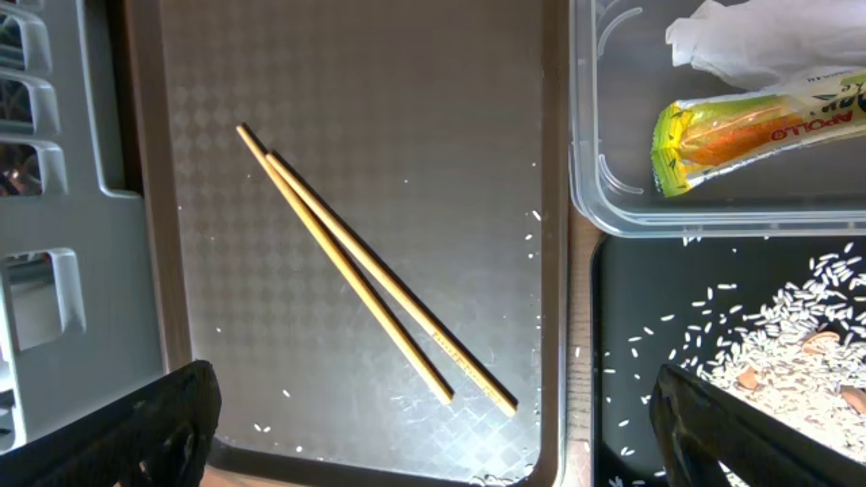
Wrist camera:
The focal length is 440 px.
Only counting the approach direction, the snack wrapper located at (720, 133) is forward of the fingertip plane by 0.15 m.
The lateral correction needed for the snack wrapper located at (720, 133) is to the right.
